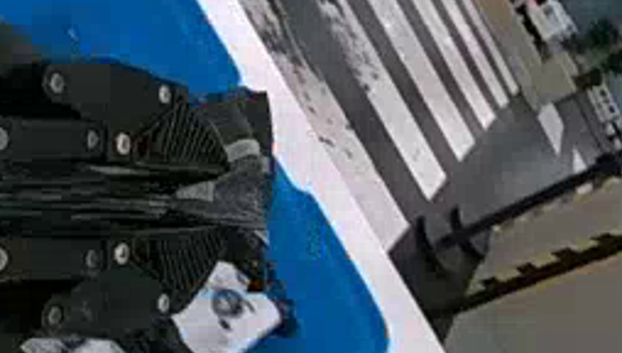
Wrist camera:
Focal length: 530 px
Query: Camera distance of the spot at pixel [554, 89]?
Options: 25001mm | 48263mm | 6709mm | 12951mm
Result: 6709mm
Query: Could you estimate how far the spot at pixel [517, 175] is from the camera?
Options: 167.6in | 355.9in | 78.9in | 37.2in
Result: 167.6in
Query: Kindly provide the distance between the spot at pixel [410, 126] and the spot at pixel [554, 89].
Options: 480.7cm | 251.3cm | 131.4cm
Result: 480.7cm
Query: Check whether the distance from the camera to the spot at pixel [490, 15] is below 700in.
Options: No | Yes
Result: Yes
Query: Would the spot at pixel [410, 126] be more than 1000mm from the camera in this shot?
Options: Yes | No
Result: Yes
